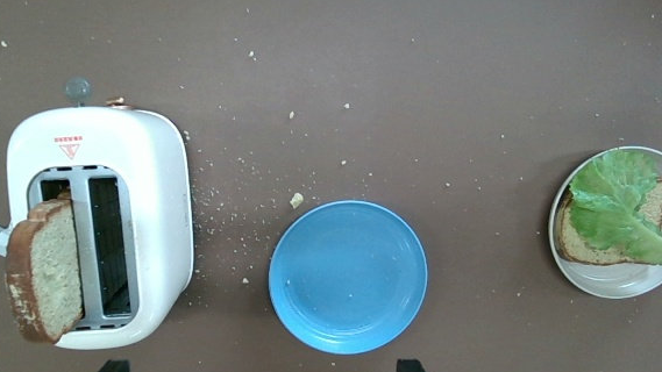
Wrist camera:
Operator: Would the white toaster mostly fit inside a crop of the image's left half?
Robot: yes
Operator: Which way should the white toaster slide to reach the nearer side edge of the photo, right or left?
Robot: left
